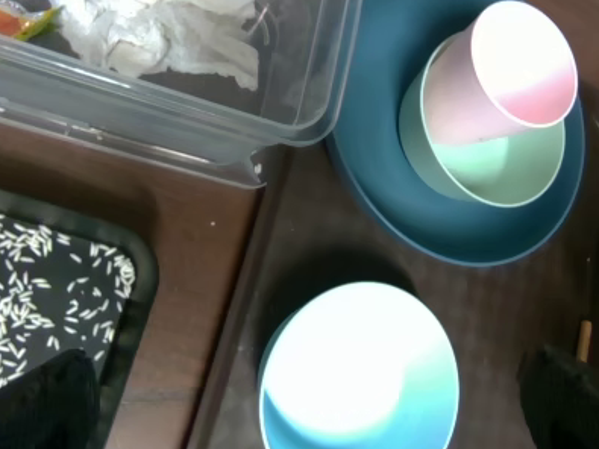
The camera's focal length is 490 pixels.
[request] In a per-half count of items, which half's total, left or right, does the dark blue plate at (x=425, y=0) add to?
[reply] Right.
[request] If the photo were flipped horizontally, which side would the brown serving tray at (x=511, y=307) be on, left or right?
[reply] Left.
